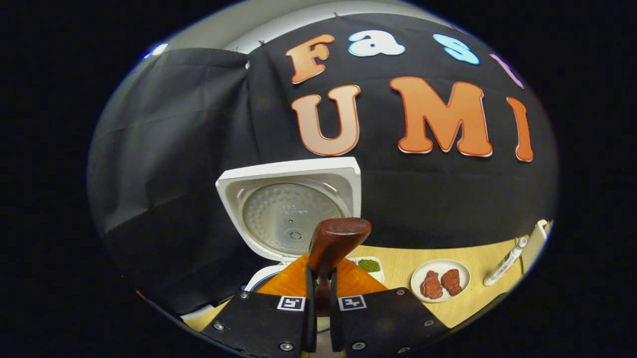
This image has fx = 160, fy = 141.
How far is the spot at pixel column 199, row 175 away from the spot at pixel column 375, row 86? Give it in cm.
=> 90.5 cm.
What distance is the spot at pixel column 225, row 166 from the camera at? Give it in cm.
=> 79.8 cm.
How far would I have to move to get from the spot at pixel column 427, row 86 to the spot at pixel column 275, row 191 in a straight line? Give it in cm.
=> 58.4 cm.
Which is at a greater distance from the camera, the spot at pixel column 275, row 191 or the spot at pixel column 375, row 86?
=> The spot at pixel column 375, row 86.
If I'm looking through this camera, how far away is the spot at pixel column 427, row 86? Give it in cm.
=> 34.1 cm.
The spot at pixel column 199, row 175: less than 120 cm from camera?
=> Yes.
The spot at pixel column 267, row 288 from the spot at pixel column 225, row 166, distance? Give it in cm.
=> 90.3 cm.
